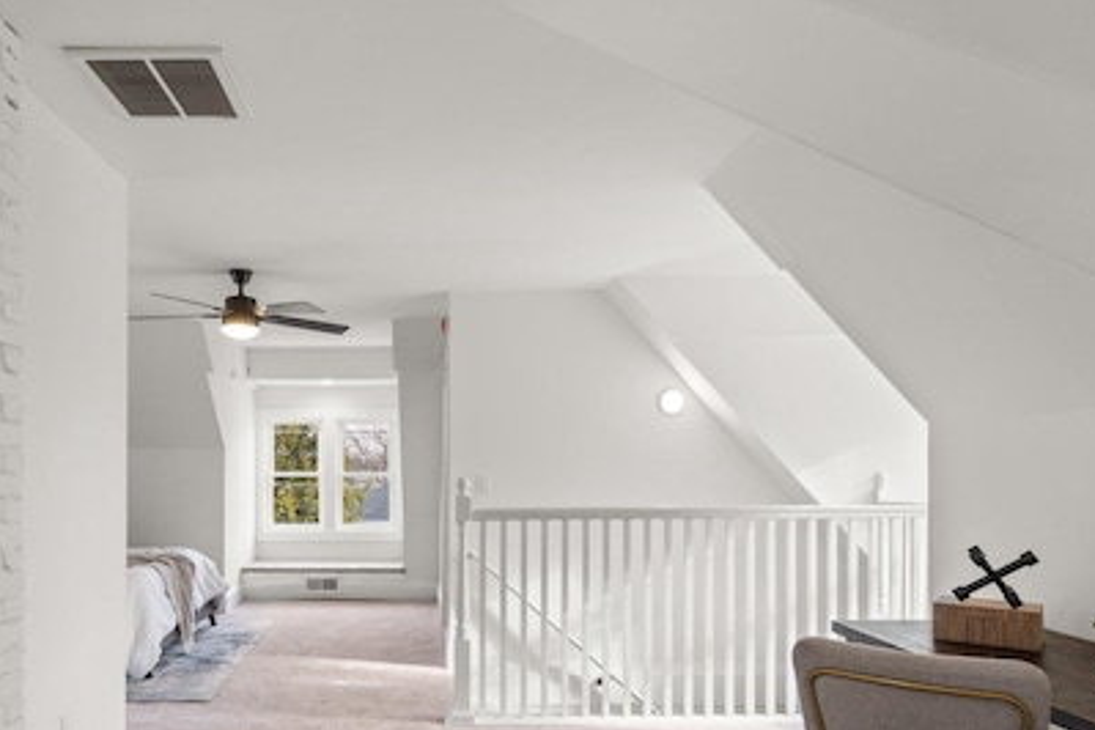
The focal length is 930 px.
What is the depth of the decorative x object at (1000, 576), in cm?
265.4
